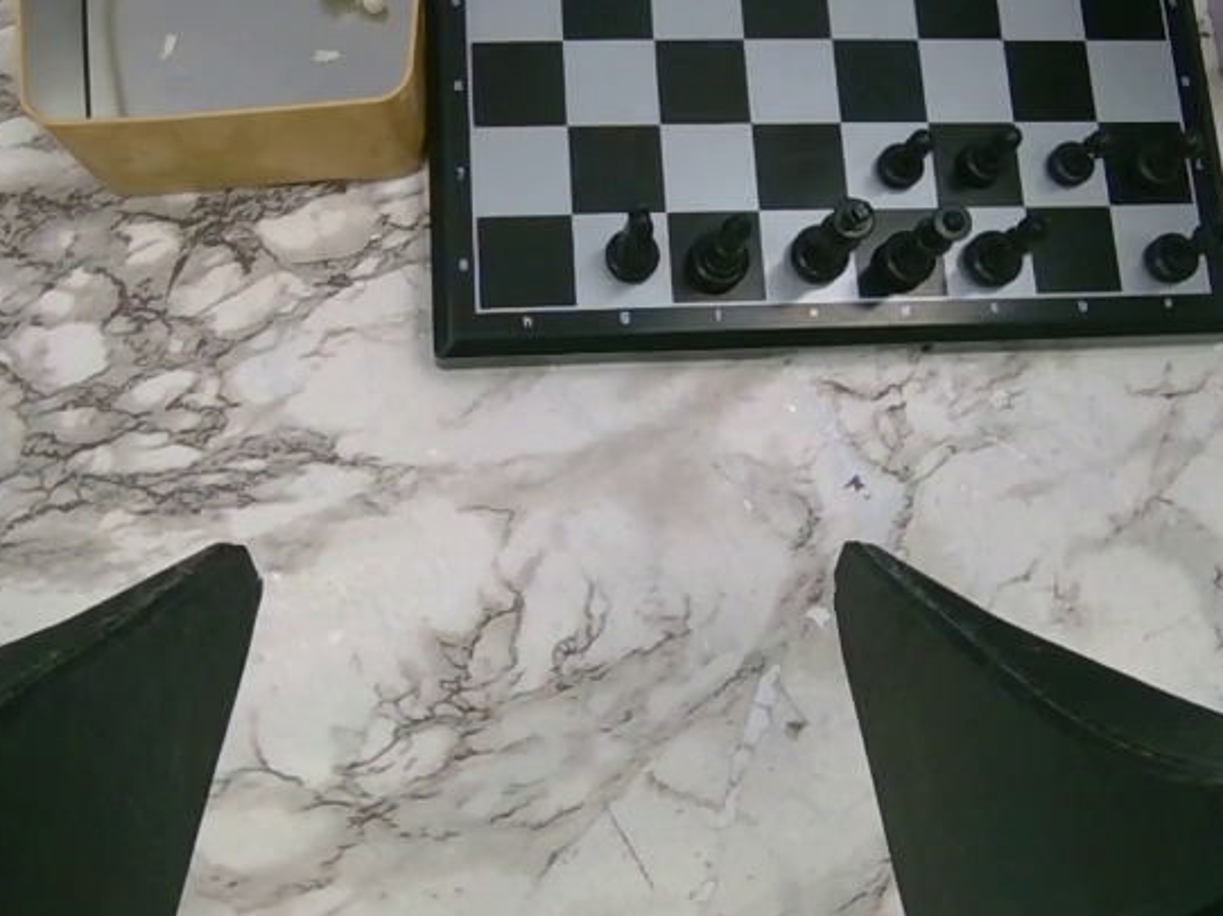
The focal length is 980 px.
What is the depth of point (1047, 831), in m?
0.083
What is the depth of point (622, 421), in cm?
33.2
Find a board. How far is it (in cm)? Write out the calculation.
Location: (697, 39)
Edge pixels: (430, 126), (1207, 101)
Span in pixels = √((1207 - 430)² + (126 - 101)²) = 777 px
Physical span ≈ 27.9 cm
Depth = focal length × physical span / span in pixels = 980 × 27.9 / 777 = 35.2 cm
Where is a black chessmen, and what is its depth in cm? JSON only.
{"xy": [830, 238], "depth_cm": 31.7}
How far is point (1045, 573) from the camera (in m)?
0.335
